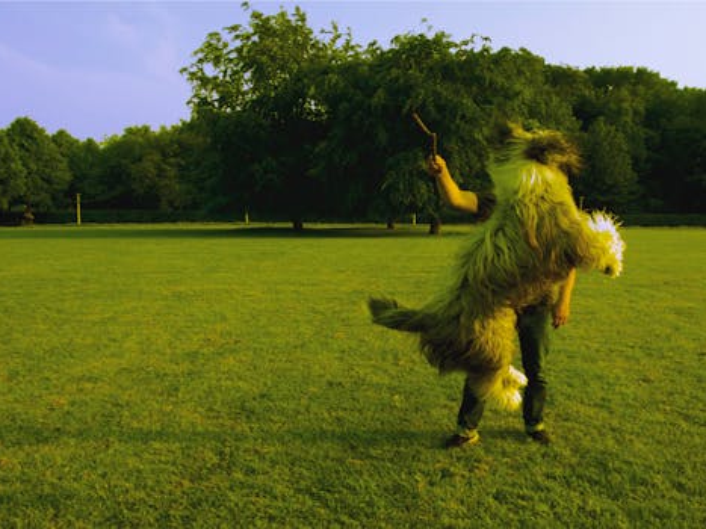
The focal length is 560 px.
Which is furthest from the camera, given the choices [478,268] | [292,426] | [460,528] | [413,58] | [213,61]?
[213,61]

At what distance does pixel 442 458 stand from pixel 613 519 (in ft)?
4.03

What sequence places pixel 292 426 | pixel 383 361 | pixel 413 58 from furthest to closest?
pixel 413 58, pixel 383 361, pixel 292 426

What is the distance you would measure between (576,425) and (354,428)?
6.25 ft

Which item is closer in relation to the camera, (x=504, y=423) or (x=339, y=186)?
(x=504, y=423)

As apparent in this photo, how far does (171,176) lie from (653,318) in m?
70.7

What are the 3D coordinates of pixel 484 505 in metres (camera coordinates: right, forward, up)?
(0.83, 3.51, -1.51)

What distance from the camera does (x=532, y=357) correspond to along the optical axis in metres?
4.39

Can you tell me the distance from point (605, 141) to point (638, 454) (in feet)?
214

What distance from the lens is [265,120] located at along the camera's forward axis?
40111 mm

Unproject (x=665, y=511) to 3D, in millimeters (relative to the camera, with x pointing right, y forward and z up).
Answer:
(1931, 3437, -1525)

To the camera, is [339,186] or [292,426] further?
[339,186]

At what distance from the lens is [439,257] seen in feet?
67.0

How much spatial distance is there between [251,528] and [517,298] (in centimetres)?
229

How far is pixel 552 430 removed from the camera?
15.4 ft

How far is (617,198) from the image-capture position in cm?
6310

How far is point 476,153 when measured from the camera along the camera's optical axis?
1315 inches

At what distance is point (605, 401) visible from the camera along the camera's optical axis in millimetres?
5353

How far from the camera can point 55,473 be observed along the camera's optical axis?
3958 mm

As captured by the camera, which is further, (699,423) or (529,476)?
(699,423)

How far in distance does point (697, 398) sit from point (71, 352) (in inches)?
281

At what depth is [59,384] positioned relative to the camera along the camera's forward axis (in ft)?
19.3

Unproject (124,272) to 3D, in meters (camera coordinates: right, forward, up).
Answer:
(-6.41, 15.84, -0.23)
